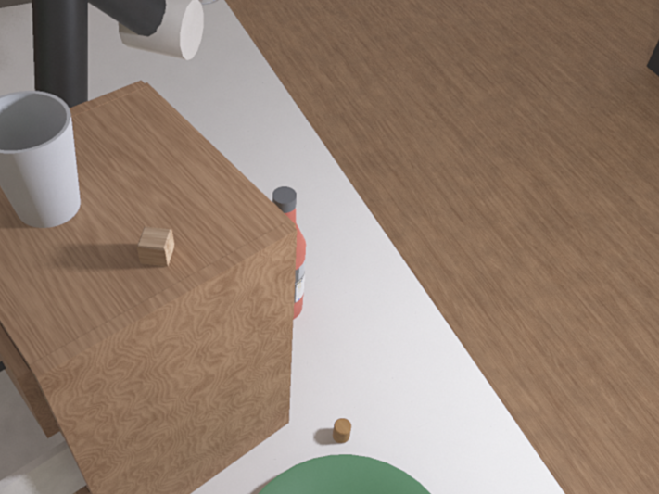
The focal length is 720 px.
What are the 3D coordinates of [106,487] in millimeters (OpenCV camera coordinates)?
(-222, 239, 719)

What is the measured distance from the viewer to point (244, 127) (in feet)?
4.306

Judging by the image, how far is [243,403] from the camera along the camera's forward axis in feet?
2.653

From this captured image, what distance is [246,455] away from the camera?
0.905 metres

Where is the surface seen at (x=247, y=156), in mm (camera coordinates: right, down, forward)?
(-143, -159, 1263)

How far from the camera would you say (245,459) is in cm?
90.2

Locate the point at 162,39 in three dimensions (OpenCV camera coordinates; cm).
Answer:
(-23.3, -29.0, 100.7)

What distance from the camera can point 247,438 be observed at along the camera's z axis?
2.889 ft

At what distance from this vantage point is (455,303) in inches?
73.33

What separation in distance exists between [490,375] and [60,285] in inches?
51.74

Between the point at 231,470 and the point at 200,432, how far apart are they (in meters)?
0.134

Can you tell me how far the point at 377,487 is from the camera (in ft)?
2.871

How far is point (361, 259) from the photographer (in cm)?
112.5

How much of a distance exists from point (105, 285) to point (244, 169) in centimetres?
66.3

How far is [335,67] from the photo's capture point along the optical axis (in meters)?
2.500
